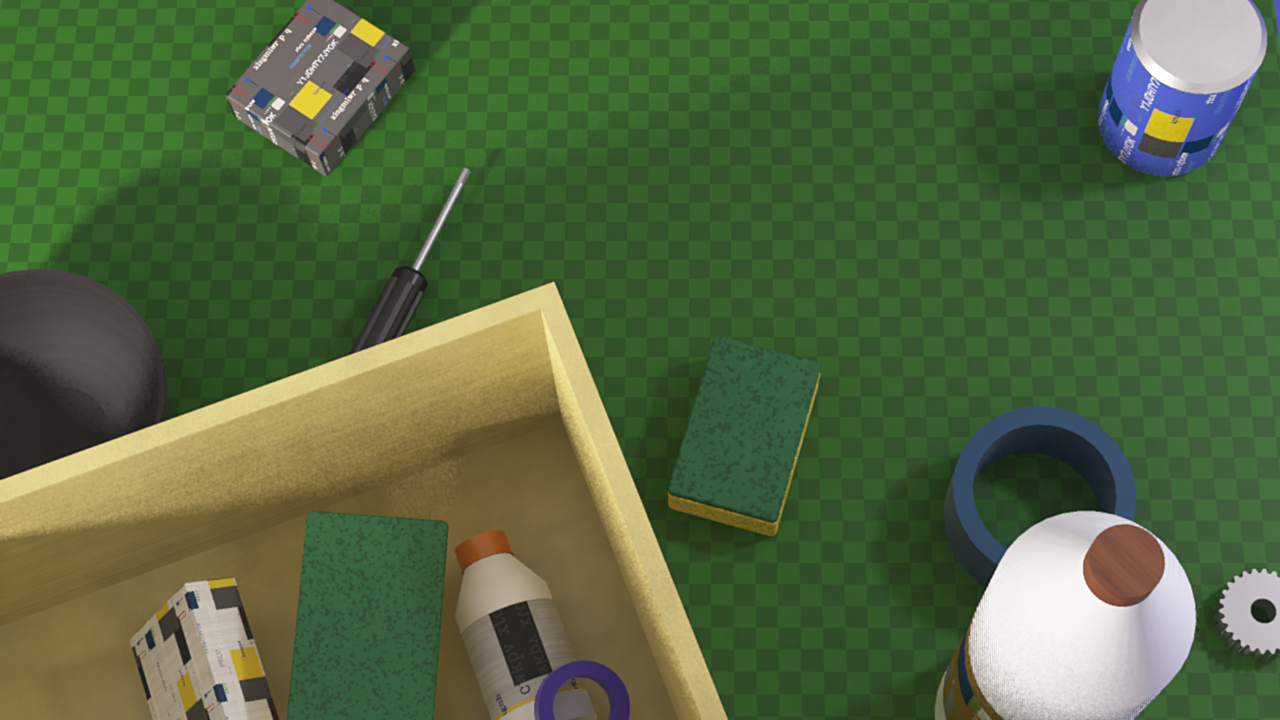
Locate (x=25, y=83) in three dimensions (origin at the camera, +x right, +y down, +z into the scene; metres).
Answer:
(-0.375, -0.169, 1.273)

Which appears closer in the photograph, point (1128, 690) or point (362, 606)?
point (1128, 690)

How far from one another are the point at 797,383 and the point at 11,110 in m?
0.51

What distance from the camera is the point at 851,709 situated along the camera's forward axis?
1.12 metres

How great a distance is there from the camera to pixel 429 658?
1056 millimetres

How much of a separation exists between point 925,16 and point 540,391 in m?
0.35

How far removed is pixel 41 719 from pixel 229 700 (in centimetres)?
13.8

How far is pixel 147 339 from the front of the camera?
114.7 centimetres

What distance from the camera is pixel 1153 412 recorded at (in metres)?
1.18

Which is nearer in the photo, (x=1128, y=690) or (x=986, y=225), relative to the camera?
(x=1128, y=690)

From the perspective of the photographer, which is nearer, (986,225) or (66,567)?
(66,567)

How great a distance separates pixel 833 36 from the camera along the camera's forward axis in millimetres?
1269

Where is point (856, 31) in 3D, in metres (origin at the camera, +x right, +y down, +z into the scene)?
(0.132, -0.200, 1.270)

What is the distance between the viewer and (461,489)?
1169 mm

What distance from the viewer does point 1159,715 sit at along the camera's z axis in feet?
3.66

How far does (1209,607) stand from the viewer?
3.728 feet

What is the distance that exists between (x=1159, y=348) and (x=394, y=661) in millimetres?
470
